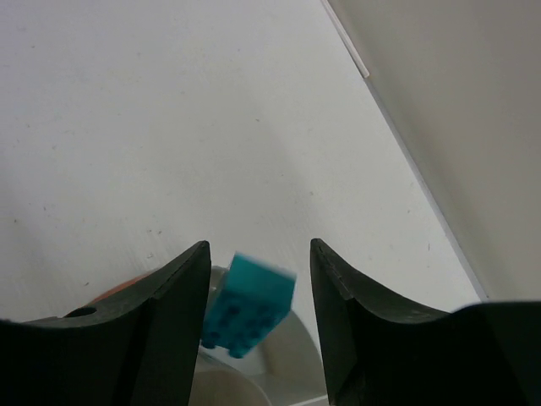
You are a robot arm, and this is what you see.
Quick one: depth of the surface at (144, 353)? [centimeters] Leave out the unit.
7.1
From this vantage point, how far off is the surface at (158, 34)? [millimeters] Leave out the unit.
293
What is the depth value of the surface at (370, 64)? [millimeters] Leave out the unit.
413
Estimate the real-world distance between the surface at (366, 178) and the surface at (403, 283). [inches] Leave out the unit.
4.5
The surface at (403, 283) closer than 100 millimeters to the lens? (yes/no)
no
